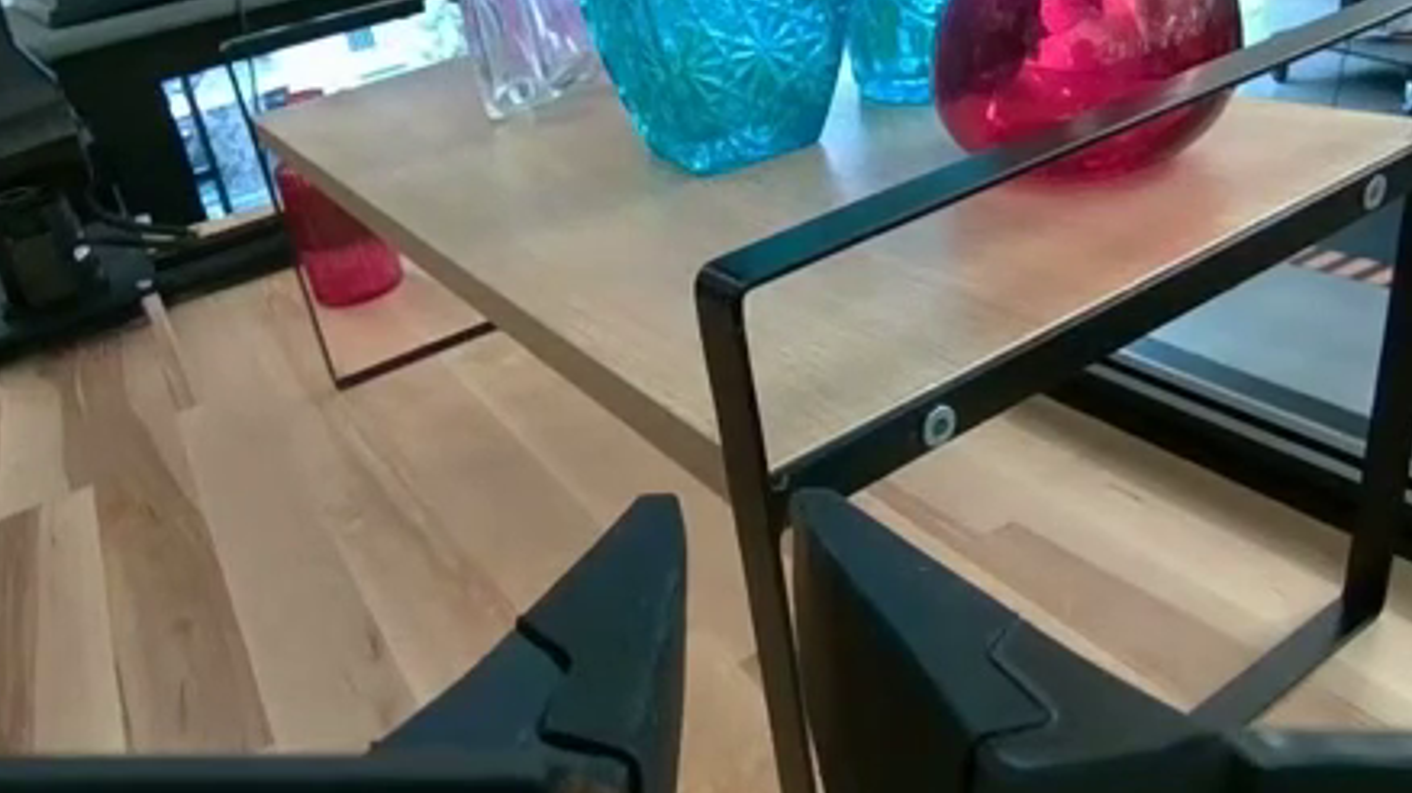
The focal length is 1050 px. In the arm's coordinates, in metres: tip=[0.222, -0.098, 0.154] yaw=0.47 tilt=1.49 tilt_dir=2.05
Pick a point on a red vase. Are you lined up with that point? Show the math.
Red vase: at (1094, 11)
Where the gripper would land if lowered straight down: below the picture
Gap right in the picture ≈ 0.093 m
Gap up in the picture ≈ 0.147 m
Picture right, in the arm's axes = (cos(yaw), sin(yaw)) = (cos(0.47), sin(0.47)) = (0.892, 0.453)
Picture up, in the arm's axes = (-sin(yaw), cos(yaw)) = (-0.453, 0.892)
Move = gap right * picture right + gap up * picture up = 0.093 * (0.892, 0.453) + 0.147 * (-0.453, 0.892) = (0.016, 0.173) m
Goal = tip + move = (0.222, -0.098) + (0.016, 0.173) = (0.238, 0.075) m
Distance to move = sqrt(0.016^2 + 0.173^2) = 0.174 m
Lined up (within 0.02 m)? 0.174 >= 0.02, so no
